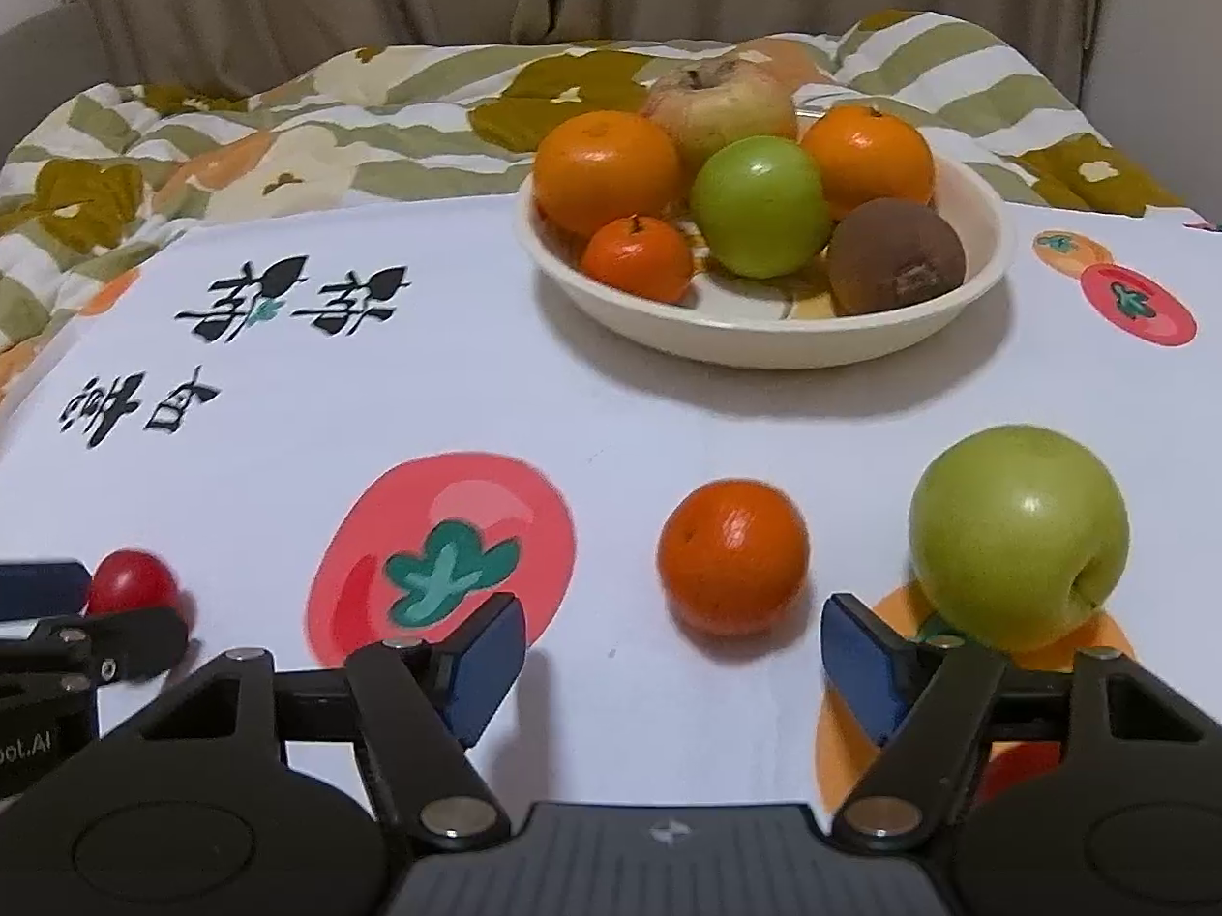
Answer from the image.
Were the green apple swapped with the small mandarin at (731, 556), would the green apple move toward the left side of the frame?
Yes

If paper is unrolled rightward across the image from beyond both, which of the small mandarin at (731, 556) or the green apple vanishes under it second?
The green apple

